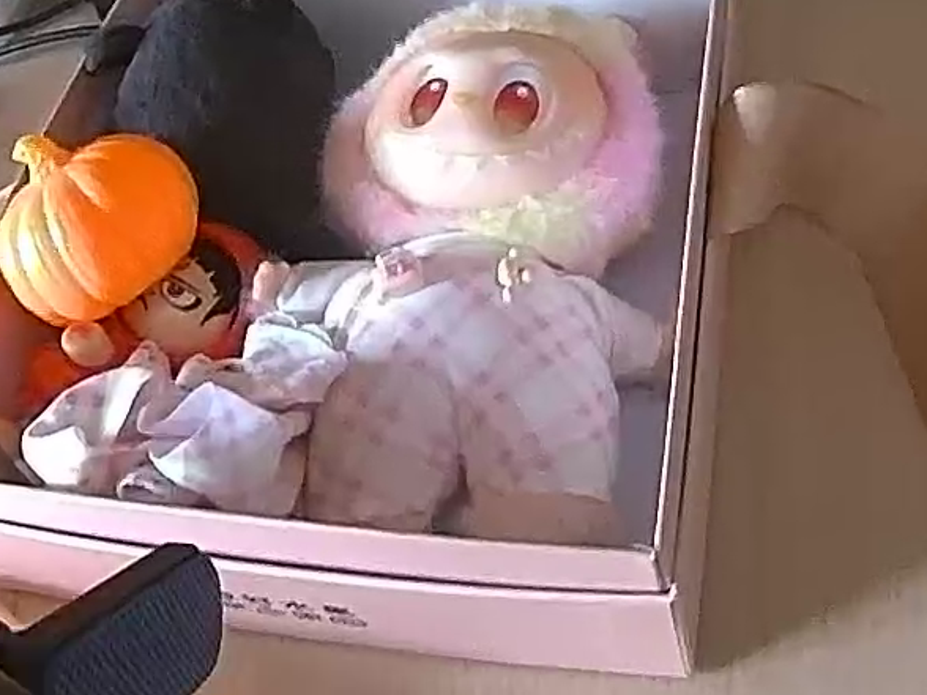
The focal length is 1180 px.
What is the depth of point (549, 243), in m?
0.29
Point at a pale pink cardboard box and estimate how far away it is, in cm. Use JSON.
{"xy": [446, 594], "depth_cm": 23.8}
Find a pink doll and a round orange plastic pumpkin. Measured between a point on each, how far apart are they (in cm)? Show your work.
Pink doll: pixel (491, 169), depth ≈ 28.6 cm
Round orange plastic pumpkin: pixel (96, 226), depth ≈ 27.8 cm
Offset across the image ≈ 10.1 cm
Depth offset = 28.6 − 27.8 = 0.8 cm
Distance = √(offset across the image² + depth offset²) = √(10.1² + 0.8²) = 10.1 cm
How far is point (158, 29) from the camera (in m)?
0.33
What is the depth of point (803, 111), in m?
0.29
